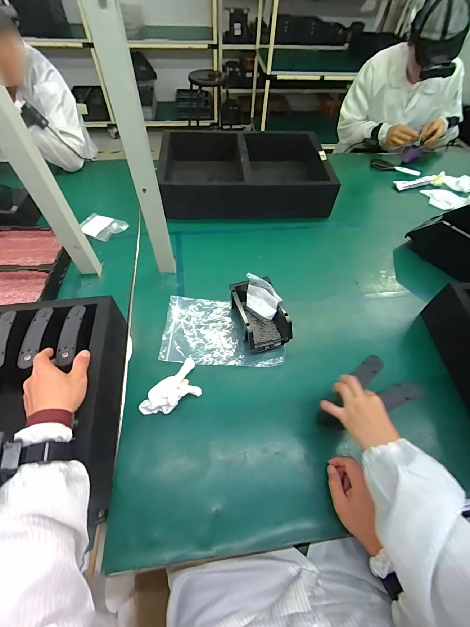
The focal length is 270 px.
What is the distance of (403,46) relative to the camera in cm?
118.5

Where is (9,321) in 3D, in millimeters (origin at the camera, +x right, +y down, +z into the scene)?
(-424, 16, 516)

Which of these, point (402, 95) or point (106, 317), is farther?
point (402, 95)

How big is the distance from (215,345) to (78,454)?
1.098ft

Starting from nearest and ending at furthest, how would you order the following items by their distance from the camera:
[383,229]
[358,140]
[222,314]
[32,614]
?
1. [32,614]
2. [222,314]
3. [383,229]
4. [358,140]

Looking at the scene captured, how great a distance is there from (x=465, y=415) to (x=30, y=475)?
0.724m

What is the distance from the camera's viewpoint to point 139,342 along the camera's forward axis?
2.061ft

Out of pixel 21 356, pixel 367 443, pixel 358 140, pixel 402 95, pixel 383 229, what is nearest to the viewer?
pixel 367 443

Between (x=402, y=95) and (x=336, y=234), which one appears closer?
(x=336, y=234)

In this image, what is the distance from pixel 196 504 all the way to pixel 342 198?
1.598m

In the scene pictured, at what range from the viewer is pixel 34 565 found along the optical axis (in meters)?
0.273

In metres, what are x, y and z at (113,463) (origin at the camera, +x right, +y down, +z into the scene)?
(-0.216, 0.268, 0.490)

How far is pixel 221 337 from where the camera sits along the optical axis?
655mm

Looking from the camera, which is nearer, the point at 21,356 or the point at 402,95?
the point at 21,356

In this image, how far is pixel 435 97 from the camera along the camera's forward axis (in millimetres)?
1372

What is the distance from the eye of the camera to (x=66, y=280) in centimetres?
73.4

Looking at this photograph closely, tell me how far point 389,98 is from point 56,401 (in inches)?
69.20

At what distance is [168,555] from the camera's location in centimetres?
42.9

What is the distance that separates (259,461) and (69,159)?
117.9cm

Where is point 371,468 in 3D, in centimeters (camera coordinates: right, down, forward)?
(17.7, 20.0, 35.5)

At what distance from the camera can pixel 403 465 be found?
1.050ft

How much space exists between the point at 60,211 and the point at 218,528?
26.35 inches

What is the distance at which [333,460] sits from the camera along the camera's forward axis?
47.6 cm
